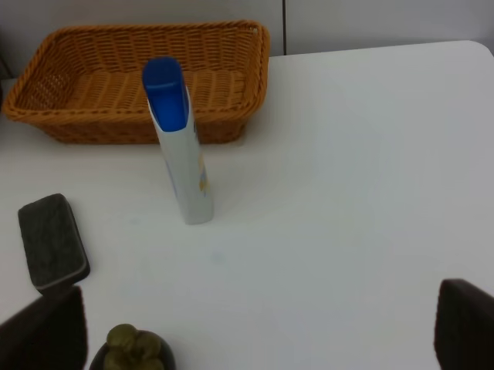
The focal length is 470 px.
Prompt: Can you confirm the white bottle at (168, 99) lies to the right of the end effector? Return a boolean.
Response: False

Prompt: How far must you still advance to be level with the white bottle? Roughly is fine. Say it as you would aloud.
Response: Ten inches

